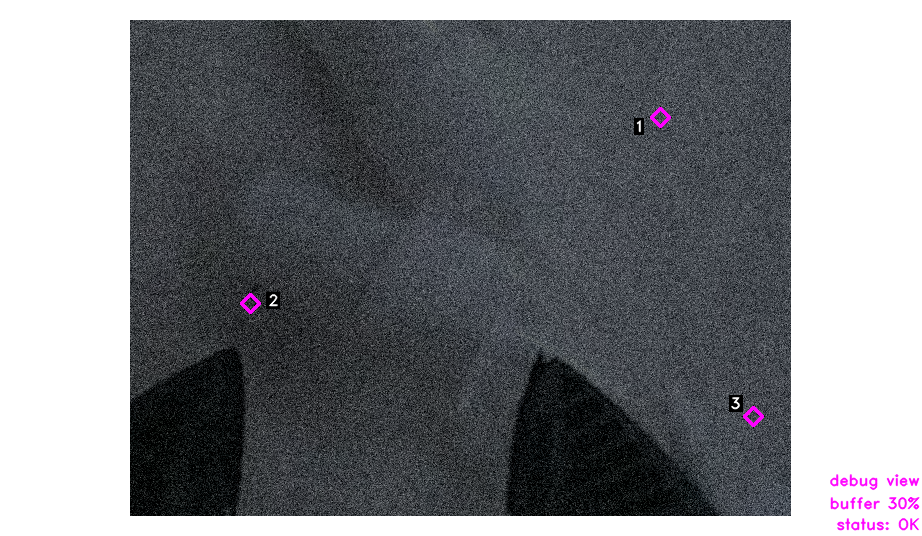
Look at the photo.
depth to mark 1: 0.19 meters
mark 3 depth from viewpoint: 0.18 meters
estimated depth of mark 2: 0.17 meters
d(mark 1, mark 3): 0.05 meters
